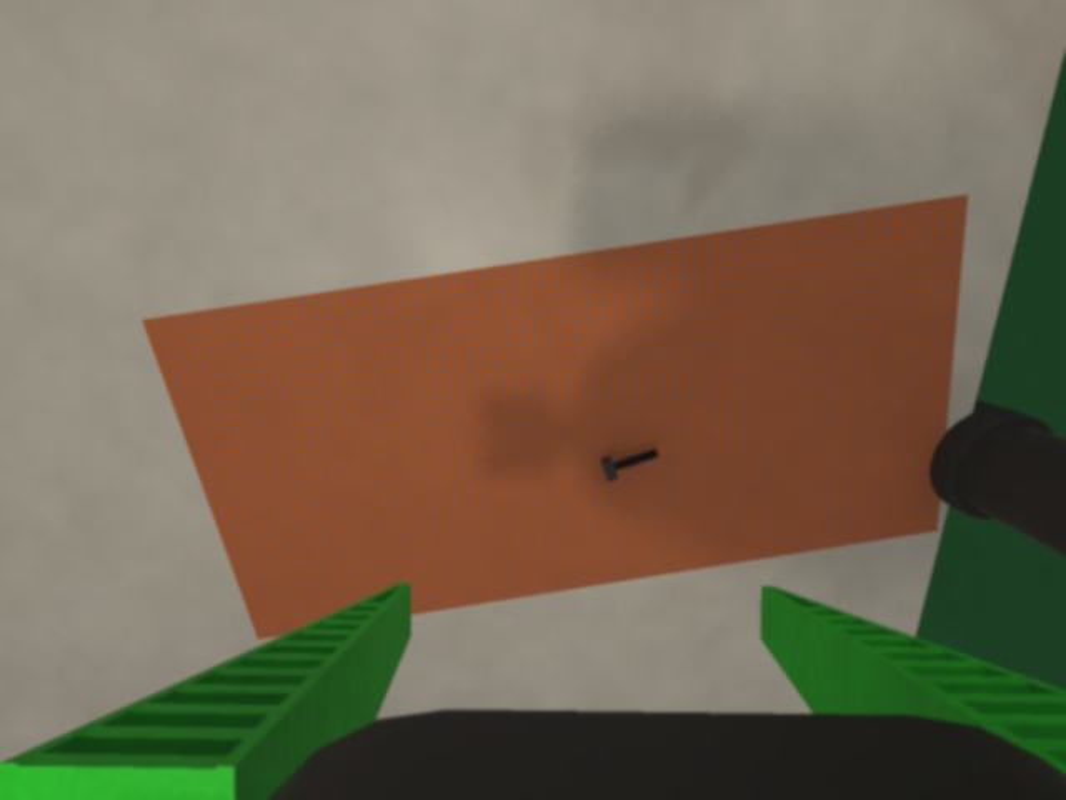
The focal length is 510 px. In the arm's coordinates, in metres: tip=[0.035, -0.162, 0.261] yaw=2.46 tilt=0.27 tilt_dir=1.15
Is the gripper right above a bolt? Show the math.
Bolt: at (625, 462)
Spot straight below the gripper: (529, 365)
Error right in the image ~ 0.073 m
Error up in the image ~ -0.074 m
Image right, in the arm's axes = (cos(yaw), sin(yaw)) = (cos(2.46), sin(2.46)) = (-0.777, 0.630)
Image up, in the arm's axes = (-sin(yaw), cos(yaw)) = (-0.630, -0.777)
Move = error right * image right + error up * image up = 0.073 * (-0.777, 0.630) + (-0.074) * (-0.630, -0.777) = (-0.010, 0.103) m
Target = tip + move = (0.035, -0.162) + (-0.010, 0.103) = (0.025, -0.059) m
Length of the move = sqrt((-0.010)**2 + 0.103**2) = 0.103 m
Lined up (within 0.02 m)? 0.103 >= 0.02, so no
